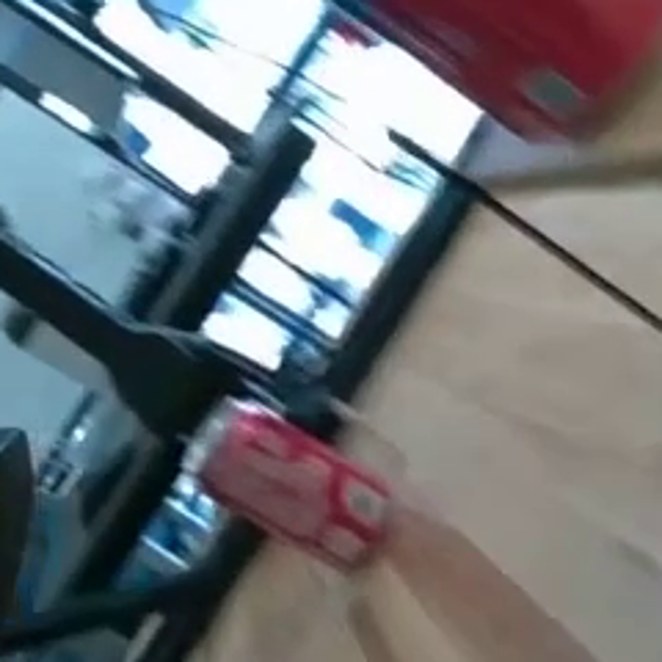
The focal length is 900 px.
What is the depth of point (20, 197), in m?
3.193
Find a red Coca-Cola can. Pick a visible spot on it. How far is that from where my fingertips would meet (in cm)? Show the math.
Where the fingertips would meet: at (387, 476), depth ≈ 10.9 cm
Red Coca-Cola can: at (277, 475), depth ≈ 54.7 cm
Forward = object depth − fingertip depth = 54.7 − 10.9 = 43.8 cm
Right of the fingertips ≈ -2.5 cm
Down from the fingertips ≈ 7.4 cm
Straight-line distance = √(forward² + right² + down²) = √(43.8² + (-2.5)² + 7.4²) = 44.5 cm
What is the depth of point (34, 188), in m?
3.201
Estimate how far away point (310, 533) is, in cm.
55.7
